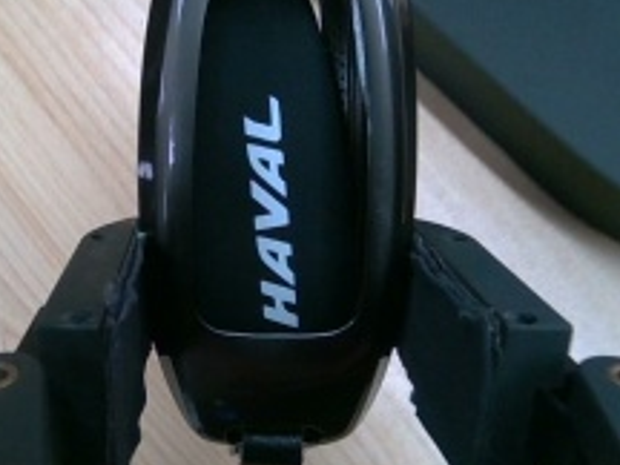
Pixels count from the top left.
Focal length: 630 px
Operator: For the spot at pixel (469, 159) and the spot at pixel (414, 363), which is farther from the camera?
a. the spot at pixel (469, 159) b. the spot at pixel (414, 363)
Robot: a
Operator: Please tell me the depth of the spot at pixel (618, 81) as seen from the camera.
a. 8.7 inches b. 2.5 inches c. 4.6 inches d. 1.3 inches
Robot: a
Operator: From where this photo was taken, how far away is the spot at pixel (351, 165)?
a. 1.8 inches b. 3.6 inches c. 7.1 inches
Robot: b
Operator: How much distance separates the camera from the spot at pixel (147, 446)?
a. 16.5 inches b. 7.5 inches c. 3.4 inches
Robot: b
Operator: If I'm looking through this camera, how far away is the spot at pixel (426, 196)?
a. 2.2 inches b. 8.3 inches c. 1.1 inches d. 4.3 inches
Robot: b
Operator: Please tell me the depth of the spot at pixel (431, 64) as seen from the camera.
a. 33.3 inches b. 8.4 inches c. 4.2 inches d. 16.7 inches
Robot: b
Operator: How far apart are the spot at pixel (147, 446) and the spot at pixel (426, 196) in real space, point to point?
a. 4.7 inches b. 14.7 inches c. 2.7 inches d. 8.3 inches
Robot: a
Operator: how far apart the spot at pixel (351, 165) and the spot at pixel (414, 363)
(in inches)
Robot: 1.2 inches
